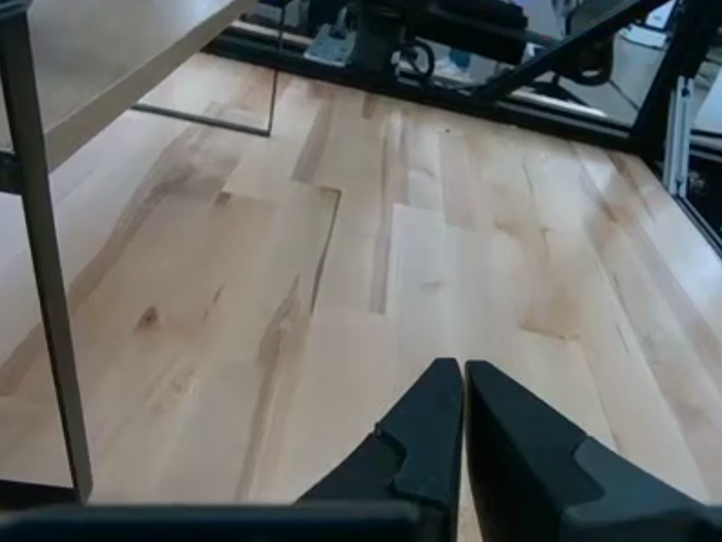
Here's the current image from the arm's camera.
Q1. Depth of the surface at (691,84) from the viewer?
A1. 77.4 centimeters.

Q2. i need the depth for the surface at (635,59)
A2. 87.0 centimeters.

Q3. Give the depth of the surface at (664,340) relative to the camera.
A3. 43.7 centimeters.

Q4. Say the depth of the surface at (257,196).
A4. 48.7 centimeters.

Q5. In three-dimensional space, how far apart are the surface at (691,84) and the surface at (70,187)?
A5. 76.5 centimeters.

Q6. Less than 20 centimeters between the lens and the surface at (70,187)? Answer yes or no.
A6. No.

